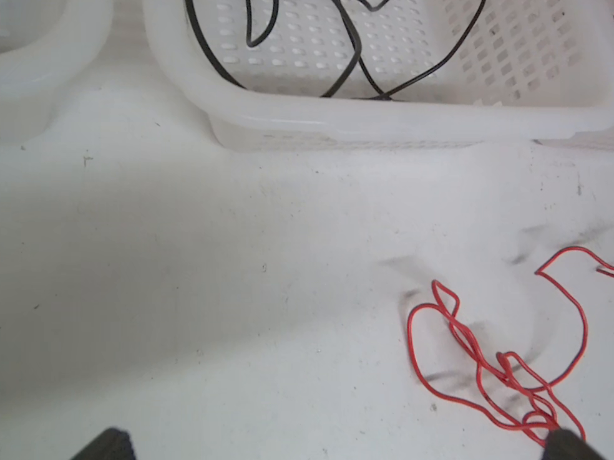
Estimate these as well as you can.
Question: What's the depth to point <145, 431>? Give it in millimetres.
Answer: 206 mm

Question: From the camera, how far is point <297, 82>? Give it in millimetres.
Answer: 279 mm

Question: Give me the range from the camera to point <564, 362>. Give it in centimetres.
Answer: 29 cm

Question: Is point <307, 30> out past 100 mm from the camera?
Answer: yes

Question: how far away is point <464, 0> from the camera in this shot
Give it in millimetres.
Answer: 314 mm

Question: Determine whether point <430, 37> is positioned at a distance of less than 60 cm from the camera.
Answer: yes

